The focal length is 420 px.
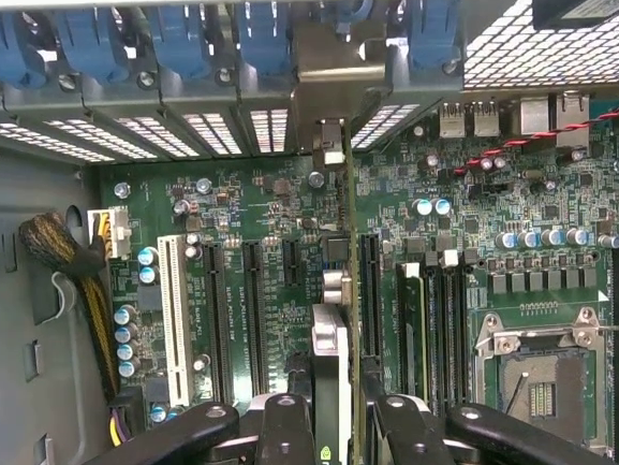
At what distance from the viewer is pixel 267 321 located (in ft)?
0.731

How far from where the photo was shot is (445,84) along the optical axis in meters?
0.116

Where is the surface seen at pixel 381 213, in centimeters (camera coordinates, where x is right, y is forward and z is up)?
(3.8, 22.5, 1.0)

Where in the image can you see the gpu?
(332, 353)

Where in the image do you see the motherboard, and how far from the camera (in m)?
(254, 186), 0.220 m

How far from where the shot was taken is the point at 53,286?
0.174m

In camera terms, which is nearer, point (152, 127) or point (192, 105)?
point (192, 105)

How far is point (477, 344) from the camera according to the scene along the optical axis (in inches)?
9.04

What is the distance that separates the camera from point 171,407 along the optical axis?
0.713 feet

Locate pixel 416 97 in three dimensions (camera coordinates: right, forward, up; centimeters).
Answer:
(3.1, 12.2, 3.9)

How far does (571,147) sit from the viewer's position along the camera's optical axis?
205mm

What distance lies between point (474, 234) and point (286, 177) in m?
0.106

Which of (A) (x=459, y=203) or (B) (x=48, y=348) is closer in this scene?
(B) (x=48, y=348)

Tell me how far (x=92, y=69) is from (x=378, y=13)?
71 mm

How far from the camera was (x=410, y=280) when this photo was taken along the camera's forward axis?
8.15 inches

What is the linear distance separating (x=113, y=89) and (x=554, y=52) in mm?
146

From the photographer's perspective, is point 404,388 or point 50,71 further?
point 404,388

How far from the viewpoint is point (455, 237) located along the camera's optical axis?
0.228 metres
